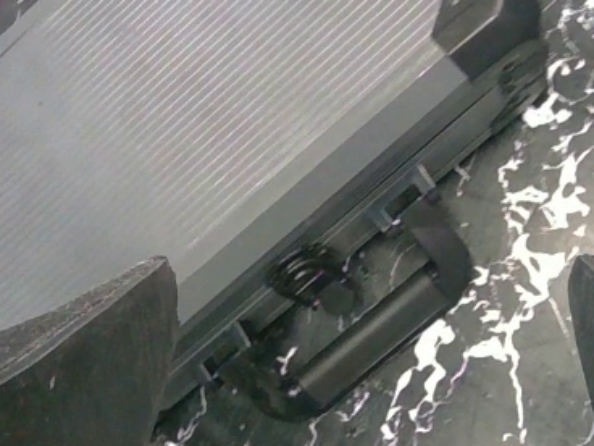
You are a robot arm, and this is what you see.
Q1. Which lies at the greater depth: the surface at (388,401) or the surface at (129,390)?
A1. the surface at (388,401)

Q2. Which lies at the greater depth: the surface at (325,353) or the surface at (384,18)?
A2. the surface at (325,353)

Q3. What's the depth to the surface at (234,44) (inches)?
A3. roughly 13.3 inches

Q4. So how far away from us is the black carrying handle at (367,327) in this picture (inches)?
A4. roughly 14.3 inches

